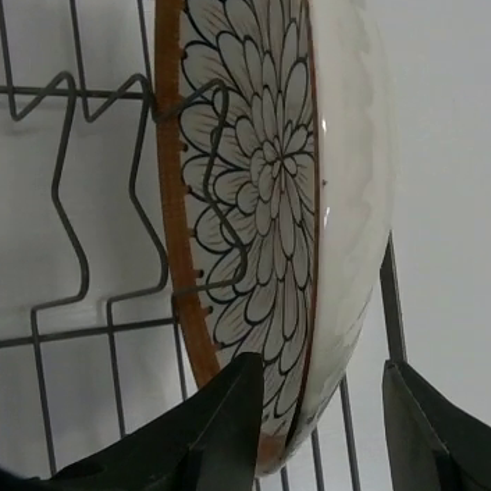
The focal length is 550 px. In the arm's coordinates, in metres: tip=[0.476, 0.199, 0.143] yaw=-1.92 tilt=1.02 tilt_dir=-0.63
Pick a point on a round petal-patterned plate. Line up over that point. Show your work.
Round petal-patterned plate: pixel (273, 24)
Spot straight below the gripper: (318, 371)
Error right in the image: about -0.008 m
Error up in the image: about 0.108 m
Image right, in the arm's axes = (cos(yaw), sin(yaw)) = (cos(-1.92), sin(-1.92)) = (-0.342, -0.940)
Image up, in the arm's axes = (-sin(yaw), cos(yaw)) = (0.940, -0.342)
Move = error right * image right + error up * image up = -0.008 * (-0.342, -0.940) + 0.108 * (0.940, -0.342) = (0.104, -0.029) m
Target = tip + move = (0.476, 0.199) + (0.104, -0.029) = (0.580, 0.170) m
Distance to move = sqrt(0.104^2 + (-0.029)^2) = 0.108 m
Lined up before the move (within 0.02 m)? 0.108 >= 0.02, so no
